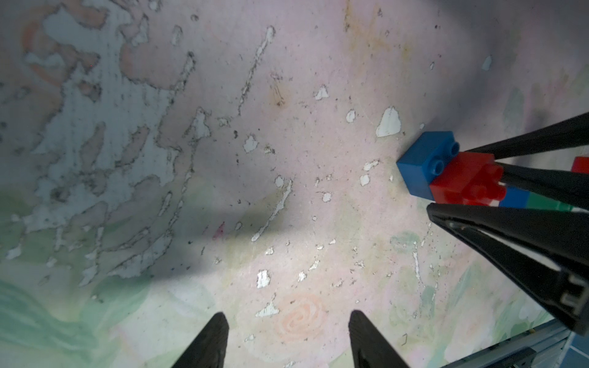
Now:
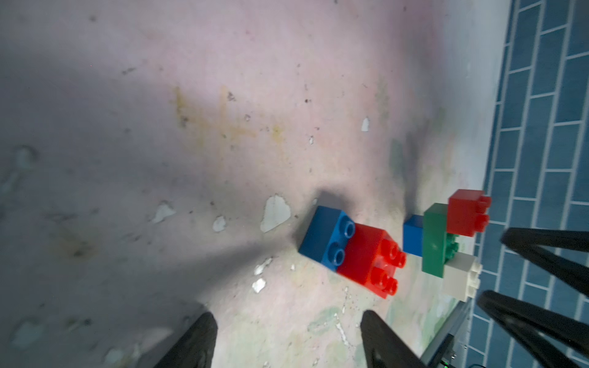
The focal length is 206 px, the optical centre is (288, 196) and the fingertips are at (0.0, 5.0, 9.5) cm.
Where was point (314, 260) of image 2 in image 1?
[408, 181]
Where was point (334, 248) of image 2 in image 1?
[435, 160]
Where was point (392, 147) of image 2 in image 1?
[512, 96]
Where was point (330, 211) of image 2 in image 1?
[435, 134]
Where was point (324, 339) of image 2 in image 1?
[400, 258]
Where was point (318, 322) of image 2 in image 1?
[399, 240]
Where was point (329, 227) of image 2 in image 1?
[431, 147]
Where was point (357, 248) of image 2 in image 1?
[457, 170]
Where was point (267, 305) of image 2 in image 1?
[366, 200]
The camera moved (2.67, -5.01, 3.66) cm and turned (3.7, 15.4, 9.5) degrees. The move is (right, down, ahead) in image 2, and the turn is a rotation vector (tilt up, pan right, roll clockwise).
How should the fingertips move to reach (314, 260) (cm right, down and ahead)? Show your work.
Match in image 1: (408, 181)
Lens distortion: small
With the camera's turn undone = (408, 181) rotated by (-3.7, -15.4, -9.5) degrees = (340, 182)
Disparity in y = 182 - 260 = -78 px
Pixels from centre = 182 - 196 = -14 px
Depth = (focal length * move down - pixels from centre * move ahead) / disparity = (206 * (-5.01) - (-14) * 3.66) / (-78) = (-1032.06 - (-51.24)) / (-78) = -980.82 / (-78) = 12.6 cm
Right of the camera ~ 1.6 cm
Down from the camera ~ 3.7 cm
Offset = (right, down, depth) - fingertips = (1.6, 3.7, 12.6) - (0.0, 5.0, 9.5) = (1.6, -1.3, 3.1) cm
Between the fingers? no
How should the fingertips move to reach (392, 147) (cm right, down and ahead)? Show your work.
Match in image 1: (512, 96)
Lens distortion: small
With the camera's turn undone = (512, 96) rotated by (-3.7, -15.4, -9.5) degrees = (400, 106)
Disparity in y = 106 - 147 = -41 px
Pixels from centre = 106 - 196 = -90 px
Depth = (focal length * move down - pixels from centre * move ahead) / disparity = (206 * (-5.01) - (-90) * 3.66) / (-41) = (-1032.06 - (-329.4)) / (-41) = -702.66 / (-41) = 17.1 cm
Right of the camera ~ 8.7 cm
Down from the camera ~ -3.8 cm
Offset = (right, down, depth) - fingertips = (8.7, -3.8, 17.1) - (0.0, 5.0, 9.5) = (8.7, -8.8, 7.6) cm
Between the fingers? no
